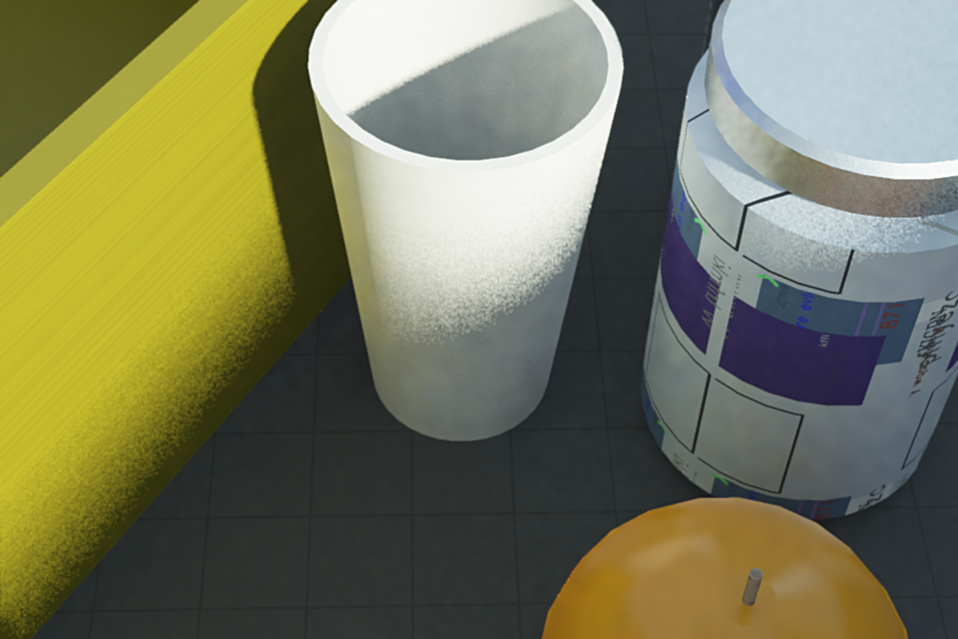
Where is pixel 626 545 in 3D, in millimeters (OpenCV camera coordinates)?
(30, 46, 329)

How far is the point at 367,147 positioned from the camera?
331 millimetres

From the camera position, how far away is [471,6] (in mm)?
375

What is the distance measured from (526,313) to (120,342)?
0.09 meters

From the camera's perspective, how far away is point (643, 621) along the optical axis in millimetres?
313

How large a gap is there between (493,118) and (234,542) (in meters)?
0.12

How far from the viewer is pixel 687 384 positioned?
38.4 cm

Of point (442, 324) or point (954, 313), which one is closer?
point (954, 313)

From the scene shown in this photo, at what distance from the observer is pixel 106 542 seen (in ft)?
1.29

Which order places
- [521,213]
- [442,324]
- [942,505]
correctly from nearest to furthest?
[521,213]
[442,324]
[942,505]

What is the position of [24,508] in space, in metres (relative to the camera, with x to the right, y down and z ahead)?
(-0.099, 0.041, 0.354)

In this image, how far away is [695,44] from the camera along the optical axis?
51.6 cm

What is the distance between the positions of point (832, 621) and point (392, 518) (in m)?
0.13

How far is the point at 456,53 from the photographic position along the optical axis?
0.38 m

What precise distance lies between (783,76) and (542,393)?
13.1cm

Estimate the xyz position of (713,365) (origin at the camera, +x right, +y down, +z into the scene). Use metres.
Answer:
(0.053, 0.011, 0.370)

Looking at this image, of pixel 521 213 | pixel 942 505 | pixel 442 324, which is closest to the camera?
pixel 521 213

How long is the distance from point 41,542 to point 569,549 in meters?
0.13

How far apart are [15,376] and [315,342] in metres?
0.12

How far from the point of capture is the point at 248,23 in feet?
1.14

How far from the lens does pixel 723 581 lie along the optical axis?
31.4cm

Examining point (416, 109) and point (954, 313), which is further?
point (416, 109)
